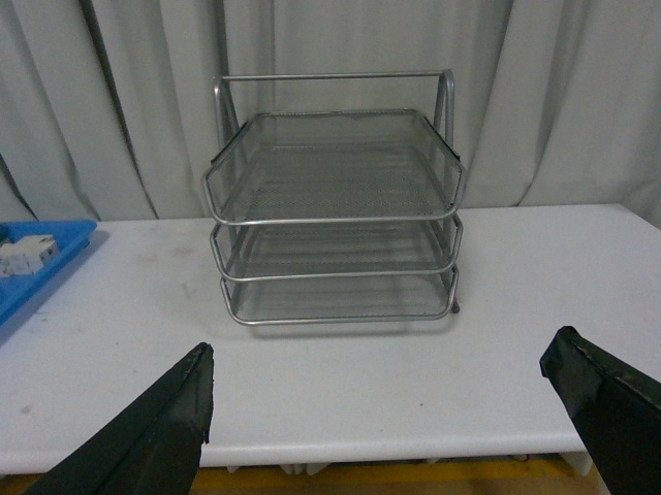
* **depth order the spot at (585,432) vs the spot at (551,198) - farther:** The spot at (551,198).
* **the spot at (585,432) → the spot at (568,294) length:** 51cm.
* **distance the spot at (572,303) to the spot at (282,77):** 50cm.
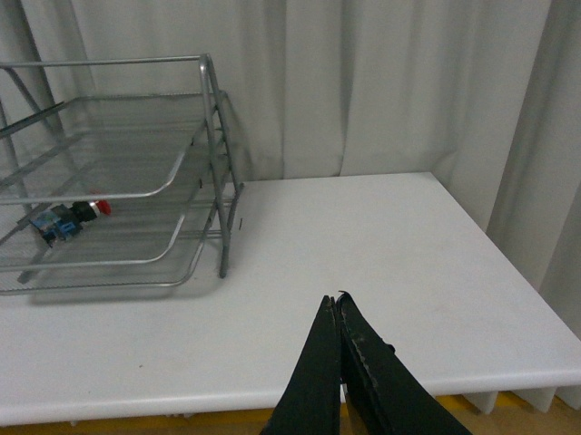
* **the spot at (541,282) → the spot at (442,299) length:** 48cm.
* **distance the spot at (374,201) to the spot at (291,98):** 23cm.
